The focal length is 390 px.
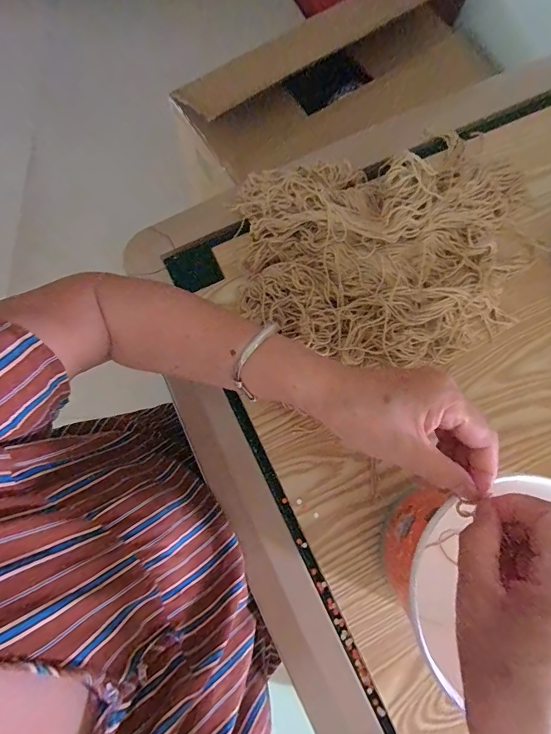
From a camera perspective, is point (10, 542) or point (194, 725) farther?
point (194, 725)

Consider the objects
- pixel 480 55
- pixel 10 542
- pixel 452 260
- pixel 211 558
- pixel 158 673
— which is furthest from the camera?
pixel 480 55

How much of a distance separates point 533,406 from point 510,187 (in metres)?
0.260

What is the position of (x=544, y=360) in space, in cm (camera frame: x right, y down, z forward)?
(29.6, -0.8, 42.5)

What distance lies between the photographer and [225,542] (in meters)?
0.374

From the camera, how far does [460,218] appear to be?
0.415 metres

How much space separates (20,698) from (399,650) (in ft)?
1.059

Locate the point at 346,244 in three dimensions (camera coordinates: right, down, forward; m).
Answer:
(0.073, -0.126, 0.399)

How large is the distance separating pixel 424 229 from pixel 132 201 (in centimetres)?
100.2

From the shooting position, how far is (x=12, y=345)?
0.239 meters

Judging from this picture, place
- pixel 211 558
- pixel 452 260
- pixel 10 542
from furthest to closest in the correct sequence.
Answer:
pixel 452 260 > pixel 211 558 > pixel 10 542

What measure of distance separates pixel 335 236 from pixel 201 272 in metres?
0.161

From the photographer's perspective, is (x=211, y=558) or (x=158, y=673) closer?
(x=158, y=673)

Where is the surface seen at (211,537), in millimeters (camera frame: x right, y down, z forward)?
(-62, 165, 371)

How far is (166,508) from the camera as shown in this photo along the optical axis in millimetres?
340

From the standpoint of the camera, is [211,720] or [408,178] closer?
[211,720]

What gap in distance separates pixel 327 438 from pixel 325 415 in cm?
15.1

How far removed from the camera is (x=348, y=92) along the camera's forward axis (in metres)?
0.877

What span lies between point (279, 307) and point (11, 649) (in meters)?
0.323

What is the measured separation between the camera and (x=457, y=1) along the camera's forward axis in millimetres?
853

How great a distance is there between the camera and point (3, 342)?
0.236 meters

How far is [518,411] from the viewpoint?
0.411 m

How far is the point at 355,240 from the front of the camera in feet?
1.304
